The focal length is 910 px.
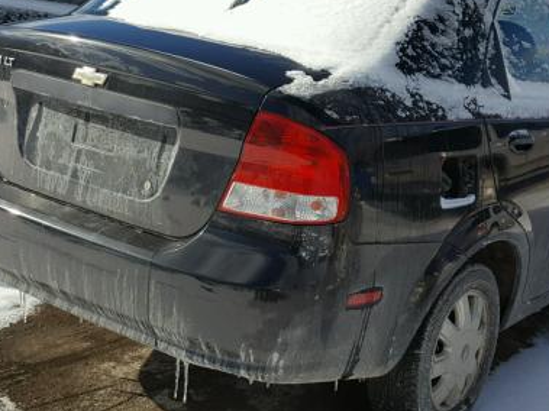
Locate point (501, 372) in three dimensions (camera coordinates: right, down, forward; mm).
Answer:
(944, 693, 3790)

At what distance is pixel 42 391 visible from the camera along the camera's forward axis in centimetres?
326

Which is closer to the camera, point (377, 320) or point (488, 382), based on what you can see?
point (377, 320)

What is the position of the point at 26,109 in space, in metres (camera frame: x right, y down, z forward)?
(-0.79, -0.31, 2.89)

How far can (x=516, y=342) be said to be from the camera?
13.6 ft

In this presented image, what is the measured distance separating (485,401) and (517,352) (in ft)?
1.91

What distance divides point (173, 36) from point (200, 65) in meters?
0.29

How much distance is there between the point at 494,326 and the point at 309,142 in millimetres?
1282

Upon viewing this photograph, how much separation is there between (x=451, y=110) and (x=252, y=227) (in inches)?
31.5

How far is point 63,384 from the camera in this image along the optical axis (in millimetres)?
3322

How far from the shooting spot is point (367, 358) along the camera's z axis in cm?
268

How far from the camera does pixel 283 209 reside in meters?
2.44

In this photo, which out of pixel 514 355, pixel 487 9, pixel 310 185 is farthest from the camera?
pixel 514 355

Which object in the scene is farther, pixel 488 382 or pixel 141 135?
pixel 488 382

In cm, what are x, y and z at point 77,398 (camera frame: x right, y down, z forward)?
(-69, 68, 324)

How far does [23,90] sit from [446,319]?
1572 millimetres

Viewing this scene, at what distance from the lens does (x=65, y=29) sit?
2.93 metres

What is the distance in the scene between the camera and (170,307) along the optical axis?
255cm

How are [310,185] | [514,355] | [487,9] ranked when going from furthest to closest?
1. [514,355]
2. [487,9]
3. [310,185]

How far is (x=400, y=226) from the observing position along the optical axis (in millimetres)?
2626

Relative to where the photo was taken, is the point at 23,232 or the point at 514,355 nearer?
the point at 23,232

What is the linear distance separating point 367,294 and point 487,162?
2.36 feet

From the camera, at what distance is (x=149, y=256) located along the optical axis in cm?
257
